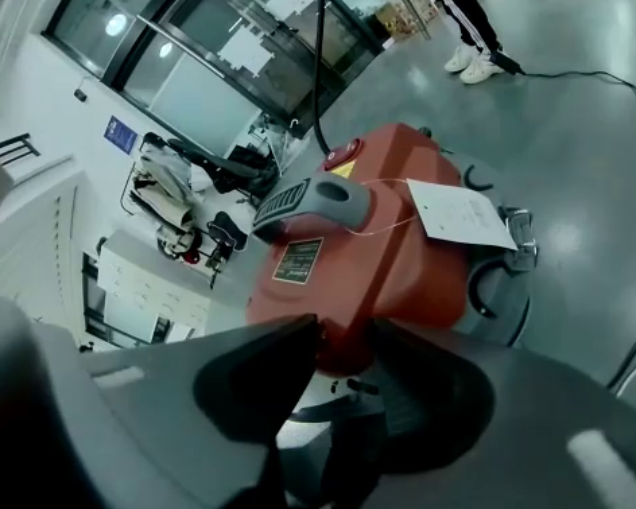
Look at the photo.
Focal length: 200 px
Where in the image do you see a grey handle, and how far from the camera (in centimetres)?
(314, 204), 14cm

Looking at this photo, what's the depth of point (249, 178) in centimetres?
Around 224cm.

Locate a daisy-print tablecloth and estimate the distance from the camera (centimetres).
Not in view.

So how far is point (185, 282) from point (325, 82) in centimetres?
Around 333cm.

